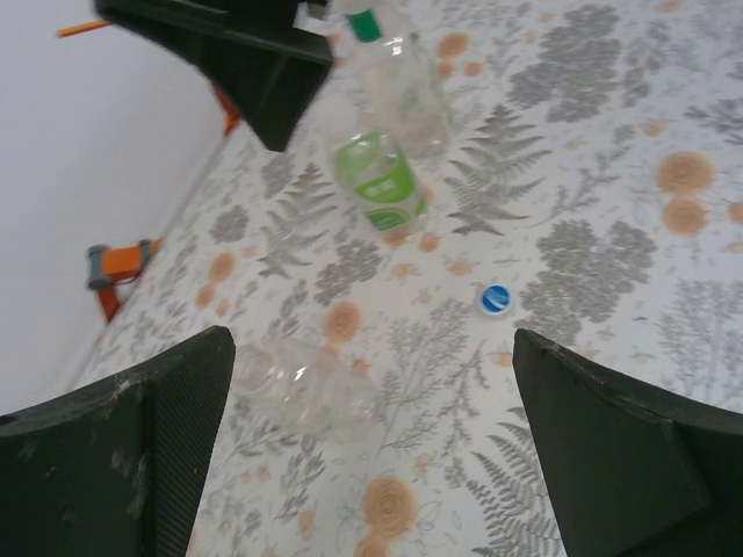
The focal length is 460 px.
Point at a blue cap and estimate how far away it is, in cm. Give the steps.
Pixel: (493, 301)
Edges: (484, 312), (507, 289)
Span in the image = √((507 − 484)² + (312 − 289)²) = 33 px
True span ≈ 2.7 cm
Depth = focal length × true span ÷ span in the image = 460 × 2.7 ÷ 33 = 37.6 cm
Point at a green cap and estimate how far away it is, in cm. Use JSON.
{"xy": [365, 26], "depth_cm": 36.4}
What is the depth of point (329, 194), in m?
0.533
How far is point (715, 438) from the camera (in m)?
0.065
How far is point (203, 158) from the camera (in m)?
0.688
